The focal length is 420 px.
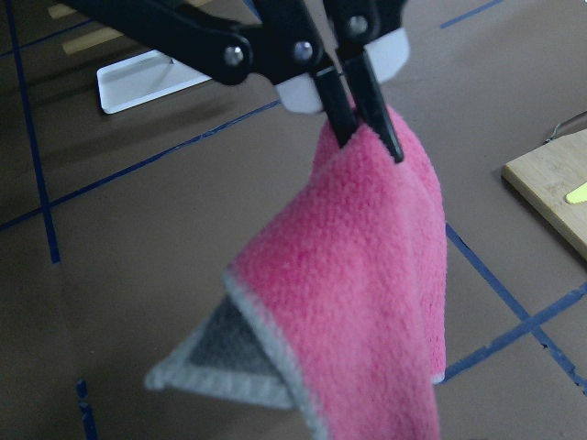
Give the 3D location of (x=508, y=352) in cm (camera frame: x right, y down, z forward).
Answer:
(18.7, 11.7, 37.0)

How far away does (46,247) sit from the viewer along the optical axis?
1.658 ft

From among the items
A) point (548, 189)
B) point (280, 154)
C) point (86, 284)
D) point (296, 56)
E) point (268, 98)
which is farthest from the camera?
point (268, 98)

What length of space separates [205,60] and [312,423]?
0.340 feet

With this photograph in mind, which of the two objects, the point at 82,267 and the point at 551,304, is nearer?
the point at 551,304

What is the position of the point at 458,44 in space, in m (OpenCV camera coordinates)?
(0.232, -0.248, 0.603)

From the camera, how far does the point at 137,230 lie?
0.500 metres

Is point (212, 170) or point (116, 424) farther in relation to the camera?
point (212, 170)

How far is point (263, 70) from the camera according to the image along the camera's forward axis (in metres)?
0.124

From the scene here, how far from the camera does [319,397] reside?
11.1 centimetres

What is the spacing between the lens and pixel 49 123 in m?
0.631

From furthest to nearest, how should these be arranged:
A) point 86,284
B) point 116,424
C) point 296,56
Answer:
point 86,284, point 116,424, point 296,56

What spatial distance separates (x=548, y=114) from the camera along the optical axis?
0.512m

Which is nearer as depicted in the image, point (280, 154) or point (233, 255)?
point (233, 255)

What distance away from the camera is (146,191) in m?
0.532

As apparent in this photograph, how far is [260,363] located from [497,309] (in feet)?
1.121

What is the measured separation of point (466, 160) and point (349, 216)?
1.366ft

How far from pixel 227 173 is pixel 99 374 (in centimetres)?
26.1

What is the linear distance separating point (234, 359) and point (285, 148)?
0.442m

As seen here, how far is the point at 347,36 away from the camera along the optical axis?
4.74 inches

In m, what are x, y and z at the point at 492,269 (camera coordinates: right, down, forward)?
(0.194, 0.049, 0.414)

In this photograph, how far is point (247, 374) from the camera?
0.116 meters

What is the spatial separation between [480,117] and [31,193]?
58.3 centimetres
